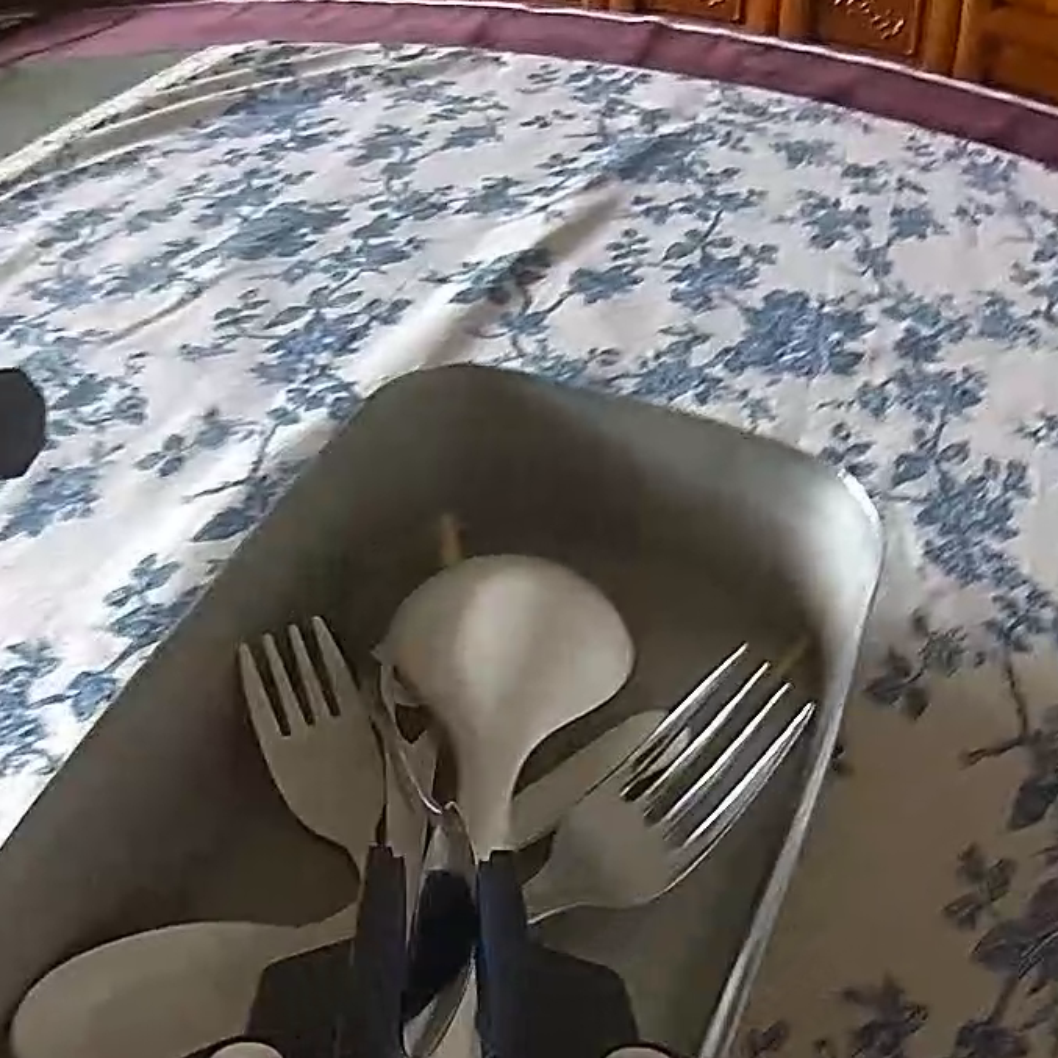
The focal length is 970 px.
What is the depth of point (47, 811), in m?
0.16
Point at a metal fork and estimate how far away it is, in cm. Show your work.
Position in the image: (308, 708)
Endpoints: (268, 769), (372, 724)
Span in pixels = sqrt((372 - 268)^2 + (769 - 724)^2) = 113 px
Actual span: about 2.5 cm
Depth = focal length * actual span / span in pixels = 970 * 2.5 / 113 = 21.5 cm
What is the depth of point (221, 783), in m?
0.21
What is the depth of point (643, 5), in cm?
101.4
